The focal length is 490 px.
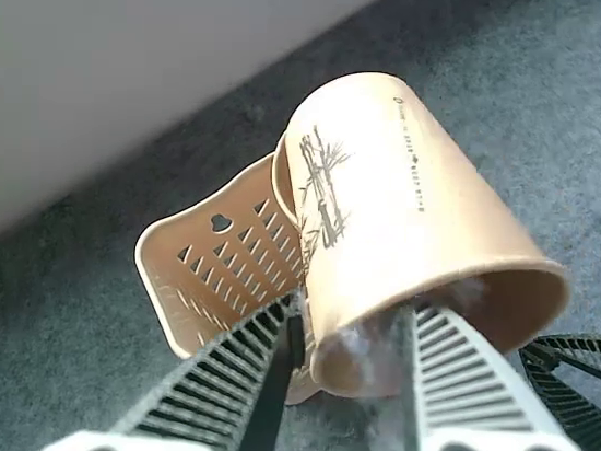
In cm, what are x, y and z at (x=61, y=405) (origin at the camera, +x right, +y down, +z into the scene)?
(-17.9, 13.5, 37.8)

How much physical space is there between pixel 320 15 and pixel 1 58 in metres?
0.276

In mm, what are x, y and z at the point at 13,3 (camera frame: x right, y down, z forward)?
(-193, -149, 339)

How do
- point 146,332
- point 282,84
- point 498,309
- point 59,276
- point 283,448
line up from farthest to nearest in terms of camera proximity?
point 282,84 > point 59,276 > point 146,332 > point 283,448 > point 498,309

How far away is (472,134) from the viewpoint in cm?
40.5

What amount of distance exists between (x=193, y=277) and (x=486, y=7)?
381 millimetres

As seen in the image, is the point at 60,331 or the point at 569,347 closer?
the point at 569,347

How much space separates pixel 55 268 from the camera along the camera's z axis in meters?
0.435

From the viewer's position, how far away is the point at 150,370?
375mm

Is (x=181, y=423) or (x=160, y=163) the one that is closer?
(x=181, y=423)

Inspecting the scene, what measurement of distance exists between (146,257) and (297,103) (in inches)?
10.59

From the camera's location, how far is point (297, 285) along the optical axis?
358 millimetres

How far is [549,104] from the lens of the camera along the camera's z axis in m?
0.402

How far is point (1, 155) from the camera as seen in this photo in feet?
1.375

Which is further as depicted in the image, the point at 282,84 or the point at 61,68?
the point at 282,84

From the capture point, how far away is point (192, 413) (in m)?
0.090

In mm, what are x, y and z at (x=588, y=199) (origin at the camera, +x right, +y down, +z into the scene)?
(213, -19, 359)

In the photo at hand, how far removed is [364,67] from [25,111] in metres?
0.290

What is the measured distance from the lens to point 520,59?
0.428 metres

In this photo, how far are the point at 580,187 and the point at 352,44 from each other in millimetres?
246

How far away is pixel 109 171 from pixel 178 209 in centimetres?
8.9

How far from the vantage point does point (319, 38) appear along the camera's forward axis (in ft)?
1.614

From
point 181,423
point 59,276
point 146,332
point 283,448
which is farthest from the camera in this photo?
point 59,276
